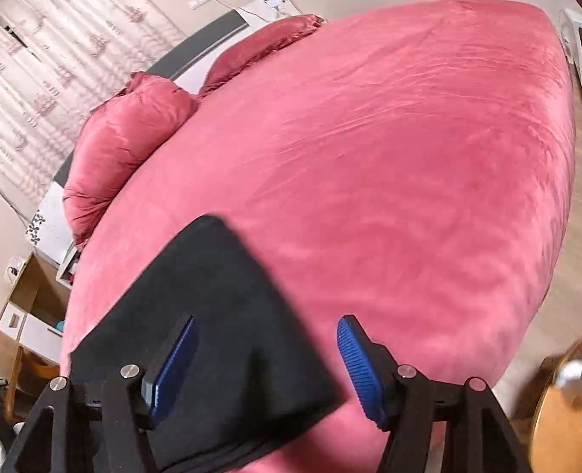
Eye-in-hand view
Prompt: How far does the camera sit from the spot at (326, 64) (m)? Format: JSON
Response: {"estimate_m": 0.506}

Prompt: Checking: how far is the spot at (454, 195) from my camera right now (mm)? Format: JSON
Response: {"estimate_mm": 170}

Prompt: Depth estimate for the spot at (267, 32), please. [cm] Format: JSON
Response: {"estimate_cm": 106.3}

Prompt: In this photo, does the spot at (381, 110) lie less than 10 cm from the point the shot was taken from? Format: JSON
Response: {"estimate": false}

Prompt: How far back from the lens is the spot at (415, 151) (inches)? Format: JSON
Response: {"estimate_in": 8.6}

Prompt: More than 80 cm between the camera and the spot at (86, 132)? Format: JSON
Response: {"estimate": true}

